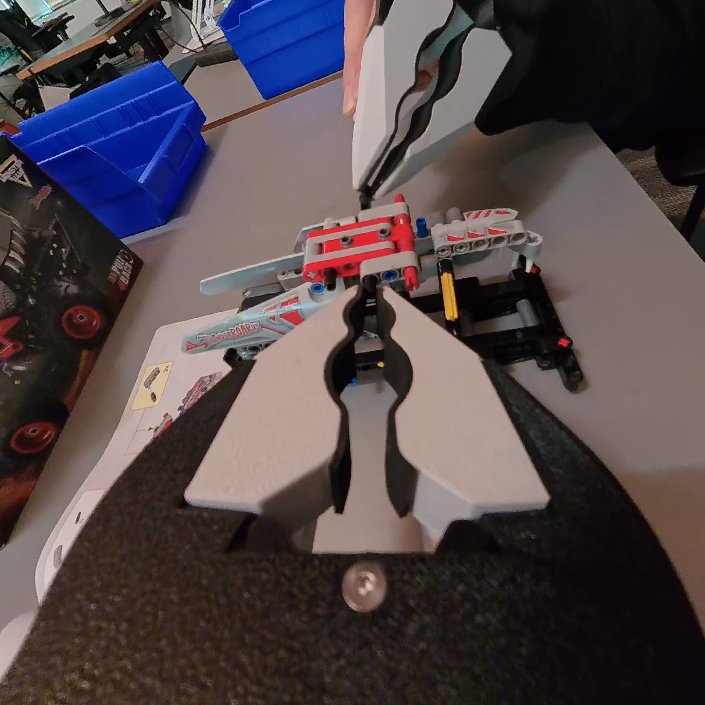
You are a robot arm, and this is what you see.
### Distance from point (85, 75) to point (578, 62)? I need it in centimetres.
about 354.9 cm

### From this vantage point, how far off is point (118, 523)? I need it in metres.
about 0.064 m

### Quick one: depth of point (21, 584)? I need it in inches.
about 9.2 in

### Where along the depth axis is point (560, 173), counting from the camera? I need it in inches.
about 10.2 in

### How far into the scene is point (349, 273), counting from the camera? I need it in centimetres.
about 14.8 cm

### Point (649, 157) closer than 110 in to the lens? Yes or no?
yes

